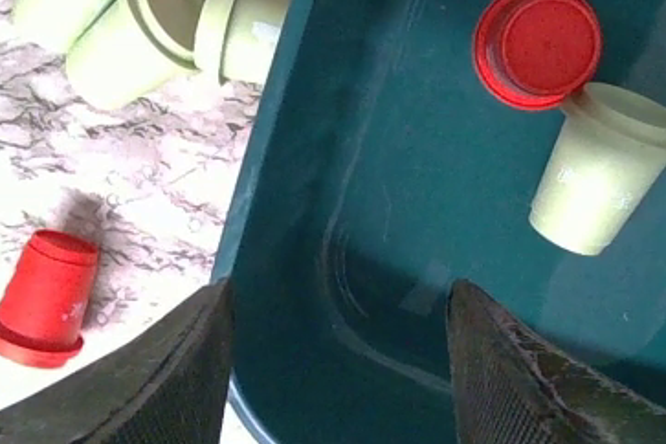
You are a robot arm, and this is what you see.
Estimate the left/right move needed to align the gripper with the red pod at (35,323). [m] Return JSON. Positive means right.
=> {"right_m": -0.103}
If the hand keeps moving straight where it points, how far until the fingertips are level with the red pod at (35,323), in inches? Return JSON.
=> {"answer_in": 1.9}
